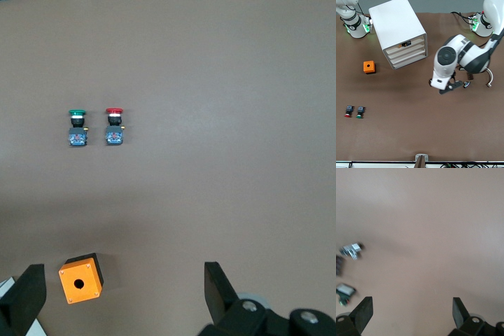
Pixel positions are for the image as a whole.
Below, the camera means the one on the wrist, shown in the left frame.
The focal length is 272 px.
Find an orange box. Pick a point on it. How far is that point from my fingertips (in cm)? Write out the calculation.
Where the fingertips would meet: pixel (125, 267), depth ≈ 16.4 cm
Orange box: pixel (82, 278), depth ≈ 58.2 cm
Forward = object depth − fingertip depth = 58.2 − 16.4 = 41.8 cm
Right of the fingertips ≈ -12.0 cm
Down from the fingertips ≈ 17.7 cm
Total distance = √(forward² + right² + down²) = √(41.8² + (-12.0)² + 17.7²) = 47.0 cm
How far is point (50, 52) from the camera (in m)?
0.61
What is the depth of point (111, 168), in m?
0.62
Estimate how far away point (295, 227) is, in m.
0.63
